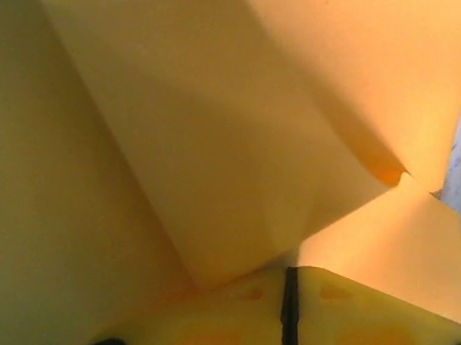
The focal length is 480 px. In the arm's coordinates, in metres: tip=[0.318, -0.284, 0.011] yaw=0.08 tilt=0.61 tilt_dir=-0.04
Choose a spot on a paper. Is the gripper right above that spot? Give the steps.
Paper: pixel (32, 241)
Going straight down, the gripper lands at: (285, 285)
Offset right in the picture ≈ -0.037 m
Offset up in the picture ≈ 0.034 m
Picture right, in the arm's axes = (cos(yaw), sin(yaw)) = (cos(0.08), sin(0.08)) = (0.997, 0.080)
Picture up, in the arm's axes = (-sin(yaw), cos(yaw)) = (-0.080, 0.997)
Move = offset right × picture right + offset up × picture up = -0.037 × (0.997, 0.080) + 0.034 × (-0.080, 0.997) = (-0.040, 0.031) m
Goal = tip + move = (0.318, -0.284) + (-0.040, 0.031) = (0.278, -0.253) m
Distance to move = √((-0.040)² + 0.031²) = 0.051 m
Lined up (within 0.02 m)? 0.051 ≥ 0.02, so no
